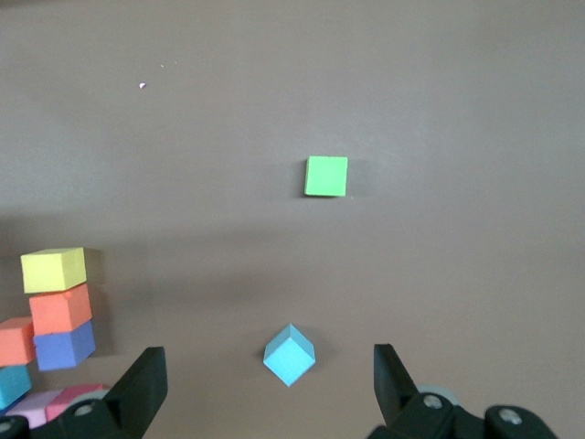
If a spotlight sweeping sideways lit the light blue cube at pixel (289, 356) first and then the orange cube at pixel (58, 311), which way was it moving, left or right?
A) left B) right
=> A)
If the light blue cube at pixel (289, 356) stays put and the light blue block at pixel (21, 383) is nudged so they touch, which way is the light blue block at pixel (21, 383) nudged, right or left, as the camera sees it?
A) right B) left
=> A)
If an object at the centre and the yellow block at pixel (56, 269) were listed from right to left, would the yellow block at pixel (56, 269) be listed before or after the centre object?
A) before B) after
=> B)
